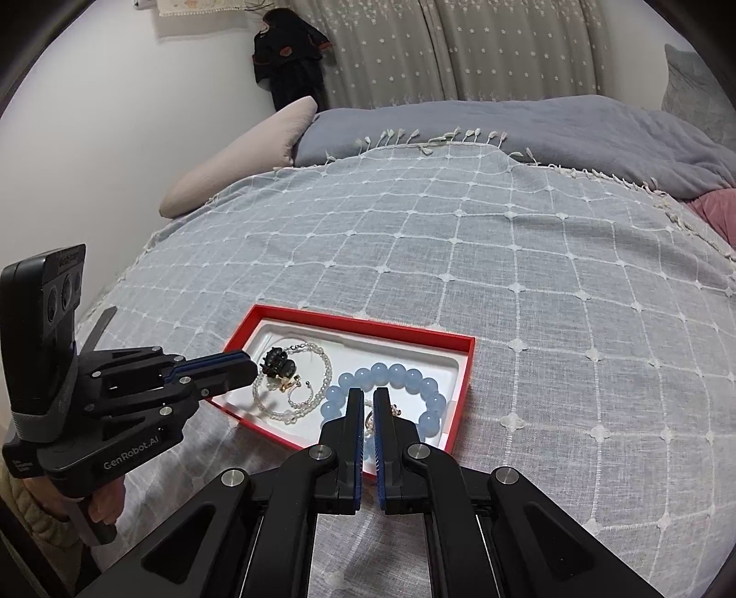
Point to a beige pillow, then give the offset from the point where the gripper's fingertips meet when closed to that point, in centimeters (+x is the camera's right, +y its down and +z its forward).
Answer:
(248,156), offset (-37.7, -56.0, 58.7)

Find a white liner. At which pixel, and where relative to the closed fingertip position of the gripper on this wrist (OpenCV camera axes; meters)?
(460, 368), offset (0.053, -0.010, 0.033)

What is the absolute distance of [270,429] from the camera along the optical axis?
161mm

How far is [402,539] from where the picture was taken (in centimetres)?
13.7

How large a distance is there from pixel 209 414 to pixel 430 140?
667 millimetres

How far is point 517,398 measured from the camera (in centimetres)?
18.2

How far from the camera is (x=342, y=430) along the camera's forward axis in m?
0.093

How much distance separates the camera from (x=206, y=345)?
296 millimetres

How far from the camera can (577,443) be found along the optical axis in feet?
0.470

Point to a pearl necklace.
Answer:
(321, 364)

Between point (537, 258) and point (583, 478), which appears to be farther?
point (537, 258)

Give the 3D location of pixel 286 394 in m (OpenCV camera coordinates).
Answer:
(-0.058, 0.050, 0.191)

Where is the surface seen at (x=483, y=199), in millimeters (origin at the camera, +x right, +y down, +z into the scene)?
(177, -192, 383)

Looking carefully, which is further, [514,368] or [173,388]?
[514,368]

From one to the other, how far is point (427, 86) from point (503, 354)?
2219 millimetres

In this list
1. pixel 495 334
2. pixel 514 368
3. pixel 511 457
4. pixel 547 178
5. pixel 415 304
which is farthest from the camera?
pixel 547 178

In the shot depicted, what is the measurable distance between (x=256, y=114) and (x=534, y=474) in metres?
2.396

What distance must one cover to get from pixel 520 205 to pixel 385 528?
16.61 inches

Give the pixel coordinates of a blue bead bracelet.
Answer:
(409, 374)

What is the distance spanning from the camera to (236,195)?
0.687 metres

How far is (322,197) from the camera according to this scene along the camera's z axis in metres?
0.517
